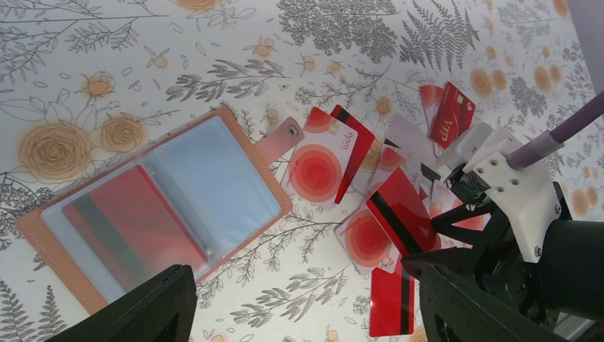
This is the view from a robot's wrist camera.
Prompt: Give a pixel on the card holder, and its distance along the optical axis in inches. (Use null if it's out of view.)
Response: column 242, row 153, 10 in

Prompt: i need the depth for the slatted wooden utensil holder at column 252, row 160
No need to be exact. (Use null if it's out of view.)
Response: null

Prompt: What is the true 3D distance from pixel column 431, row 64 to pixel column 549, row 81? No need to be exact.
Response: approximately 10 in

